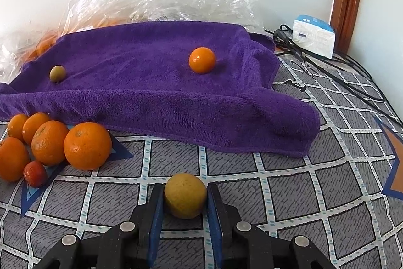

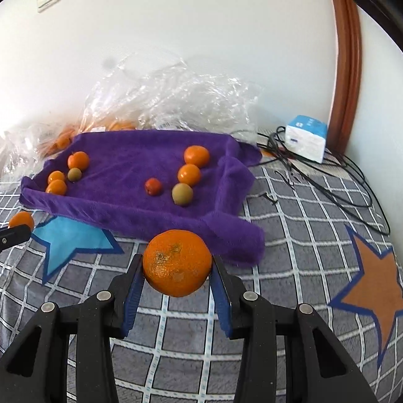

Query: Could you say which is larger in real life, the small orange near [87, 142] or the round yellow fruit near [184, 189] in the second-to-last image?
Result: the small orange
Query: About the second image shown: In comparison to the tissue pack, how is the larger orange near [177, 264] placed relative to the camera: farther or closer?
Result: closer
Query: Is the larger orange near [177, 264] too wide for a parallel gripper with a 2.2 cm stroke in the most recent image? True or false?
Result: true
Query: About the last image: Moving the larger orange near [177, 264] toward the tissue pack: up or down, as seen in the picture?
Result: up
